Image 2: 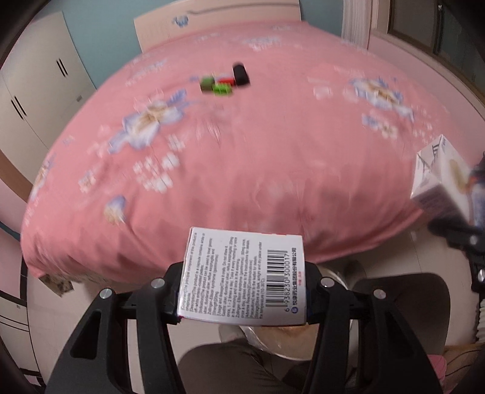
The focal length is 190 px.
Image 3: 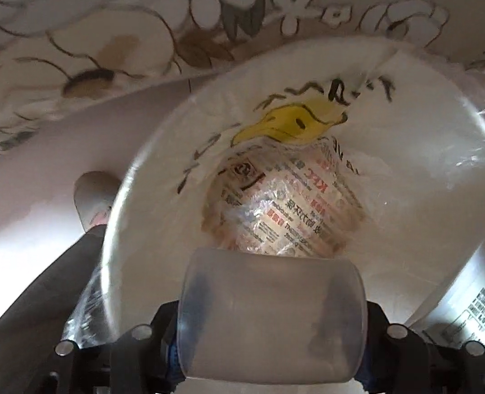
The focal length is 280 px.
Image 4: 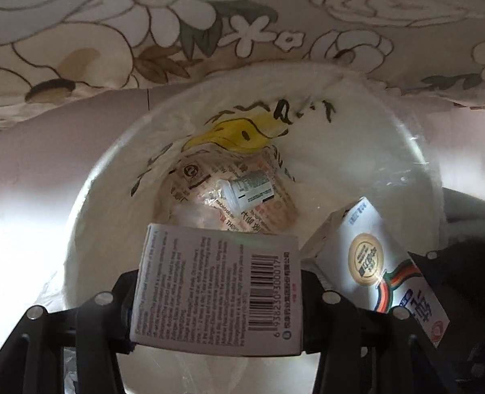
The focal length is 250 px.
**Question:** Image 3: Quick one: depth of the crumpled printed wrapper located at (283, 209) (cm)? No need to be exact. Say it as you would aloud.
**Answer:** thirty-eight centimetres

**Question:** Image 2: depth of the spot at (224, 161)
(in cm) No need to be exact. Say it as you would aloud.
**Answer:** twenty-five centimetres

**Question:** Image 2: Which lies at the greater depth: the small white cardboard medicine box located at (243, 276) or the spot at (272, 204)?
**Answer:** the spot at (272, 204)

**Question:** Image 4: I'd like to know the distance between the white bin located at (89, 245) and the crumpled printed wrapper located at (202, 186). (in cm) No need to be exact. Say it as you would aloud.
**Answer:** twenty-six centimetres

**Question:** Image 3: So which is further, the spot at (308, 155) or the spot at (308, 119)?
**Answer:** the spot at (308, 155)

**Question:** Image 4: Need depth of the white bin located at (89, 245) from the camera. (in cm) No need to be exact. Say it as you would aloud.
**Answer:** eleven centimetres

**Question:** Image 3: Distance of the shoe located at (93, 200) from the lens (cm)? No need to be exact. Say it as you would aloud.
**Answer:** thirty-five centimetres

